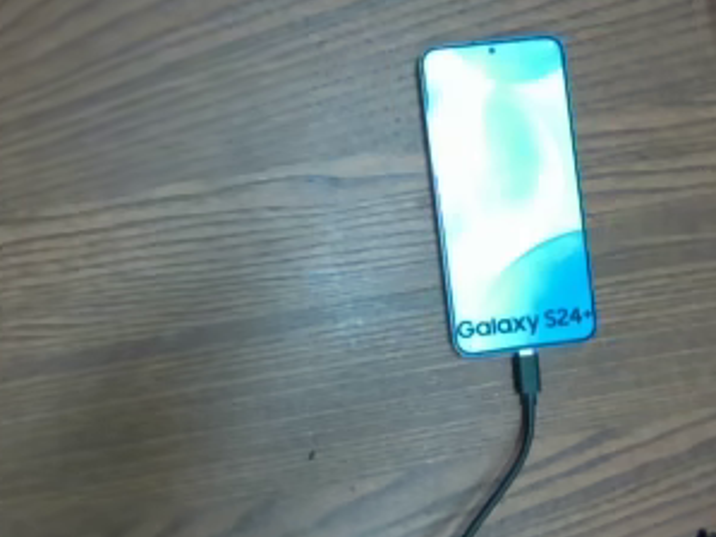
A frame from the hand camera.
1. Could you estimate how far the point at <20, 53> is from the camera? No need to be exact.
About 39 cm
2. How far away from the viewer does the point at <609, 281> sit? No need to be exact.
About 42 cm
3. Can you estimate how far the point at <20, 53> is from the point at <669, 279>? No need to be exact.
About 35 cm
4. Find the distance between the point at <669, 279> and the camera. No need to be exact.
About 42 cm
